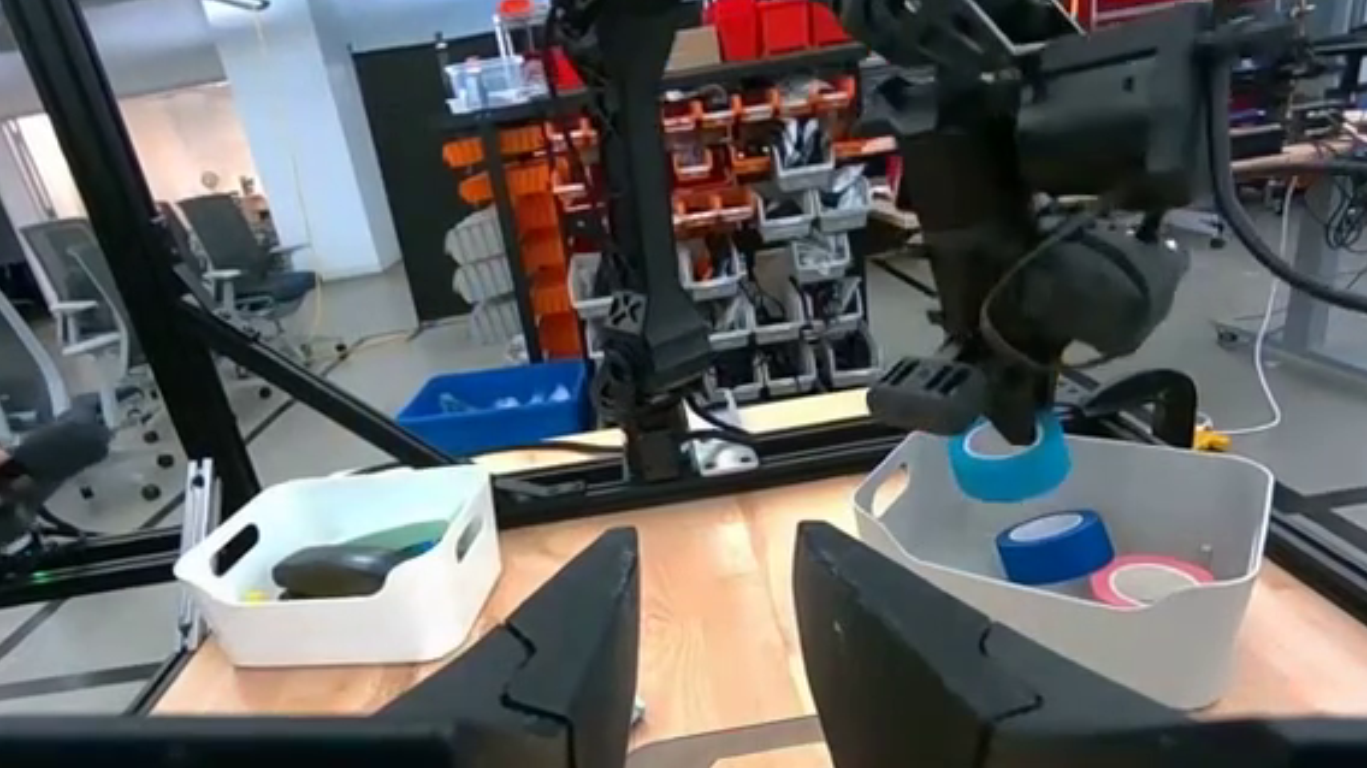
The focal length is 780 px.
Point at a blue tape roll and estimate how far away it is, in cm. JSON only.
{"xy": [1055, 547], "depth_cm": 45.3}
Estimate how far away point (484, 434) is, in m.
2.27
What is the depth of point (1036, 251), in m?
0.36
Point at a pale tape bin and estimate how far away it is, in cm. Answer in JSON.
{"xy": [1178, 499], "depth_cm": 45.0}
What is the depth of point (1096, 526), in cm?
45.3
